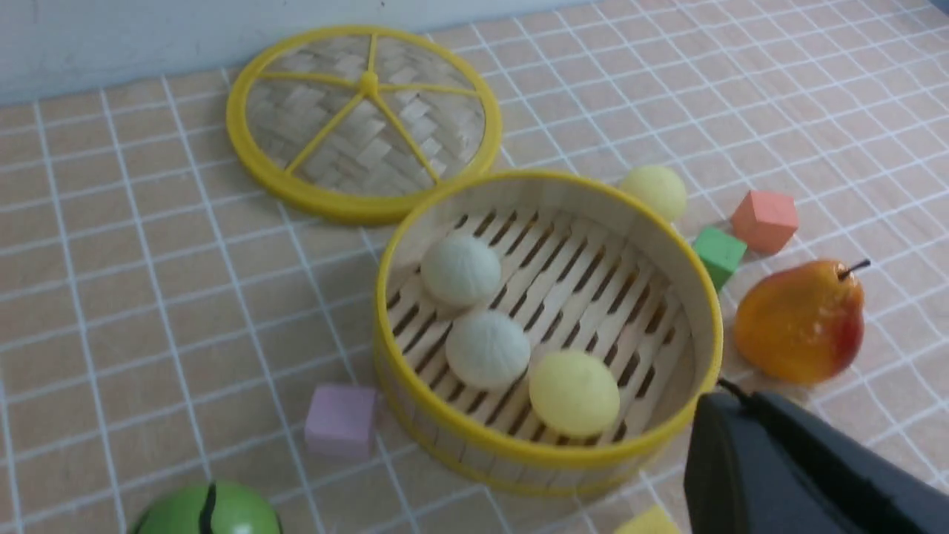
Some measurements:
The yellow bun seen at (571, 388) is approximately 5.2cm in width.
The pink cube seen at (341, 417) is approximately 3.7cm in width.
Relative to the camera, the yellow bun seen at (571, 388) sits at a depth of 38.1cm.
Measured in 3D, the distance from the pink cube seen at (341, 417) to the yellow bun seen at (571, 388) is 13.2cm.
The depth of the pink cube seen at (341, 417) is 37.9cm.
